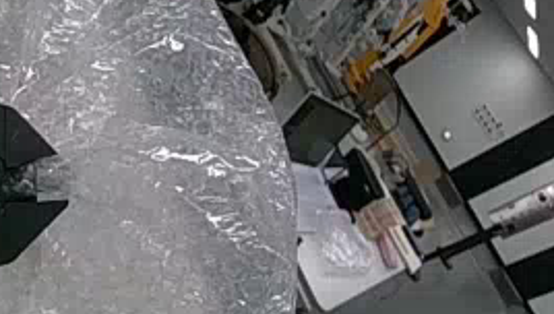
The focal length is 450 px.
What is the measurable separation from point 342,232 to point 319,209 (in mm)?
108

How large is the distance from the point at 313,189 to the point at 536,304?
9.658m

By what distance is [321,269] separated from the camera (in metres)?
1.202

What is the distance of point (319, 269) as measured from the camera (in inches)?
46.95

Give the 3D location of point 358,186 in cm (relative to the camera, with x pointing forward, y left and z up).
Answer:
(160.9, -28.5, -10.9)

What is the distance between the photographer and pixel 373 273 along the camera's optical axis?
1479 millimetres

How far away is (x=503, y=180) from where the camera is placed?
31.495 ft

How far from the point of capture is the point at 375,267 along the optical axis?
1536mm

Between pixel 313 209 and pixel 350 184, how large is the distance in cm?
31.0

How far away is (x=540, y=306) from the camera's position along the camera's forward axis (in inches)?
357.39

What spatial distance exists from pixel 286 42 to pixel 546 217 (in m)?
7.373

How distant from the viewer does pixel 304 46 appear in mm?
5045

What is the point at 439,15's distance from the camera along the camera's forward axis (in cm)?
605.9

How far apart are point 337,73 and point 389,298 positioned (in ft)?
10.480

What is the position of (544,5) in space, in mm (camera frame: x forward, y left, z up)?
(6494, -3661, 2079)

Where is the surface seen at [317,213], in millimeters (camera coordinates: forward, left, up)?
(1323, -115, -169)

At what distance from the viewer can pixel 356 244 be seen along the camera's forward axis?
56.56 inches

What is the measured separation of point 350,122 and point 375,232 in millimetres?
428
